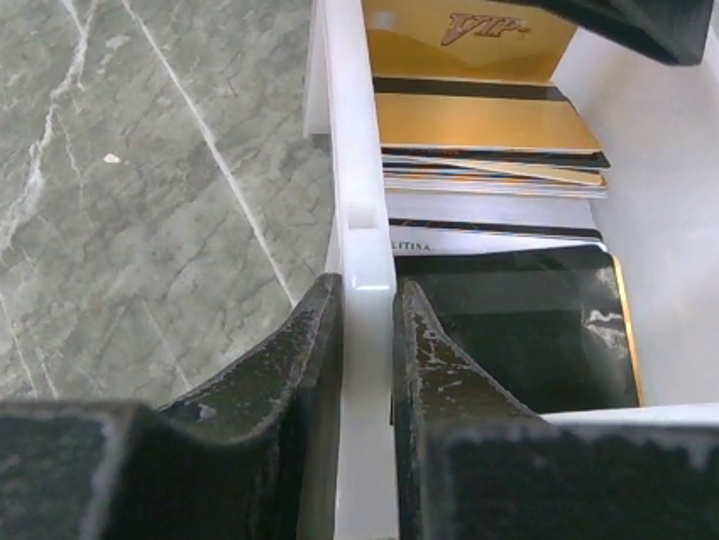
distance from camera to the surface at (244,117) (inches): 9.8
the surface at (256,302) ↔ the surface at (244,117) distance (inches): 2.9
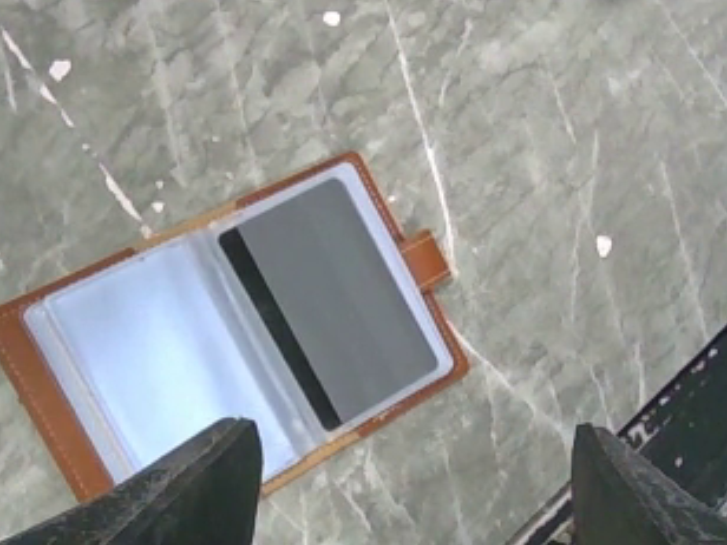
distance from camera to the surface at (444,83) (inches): 16.2
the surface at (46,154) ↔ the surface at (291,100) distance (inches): 3.8
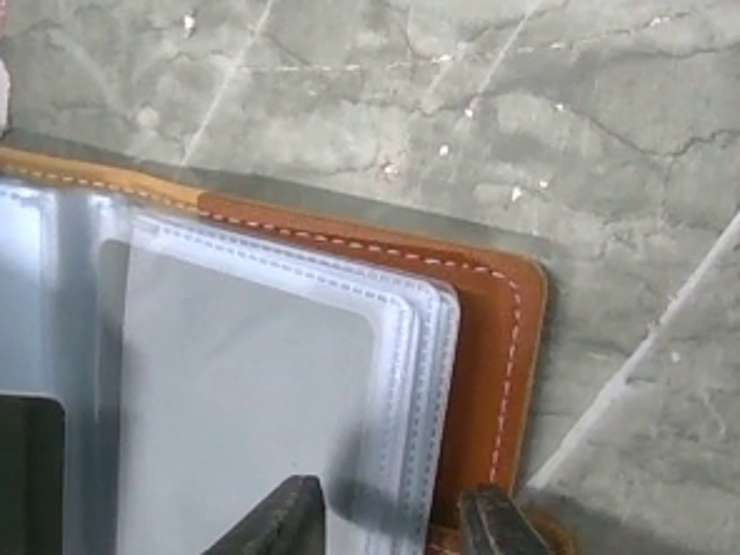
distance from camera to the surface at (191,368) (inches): 6.4
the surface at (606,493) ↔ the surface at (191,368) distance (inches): 2.8
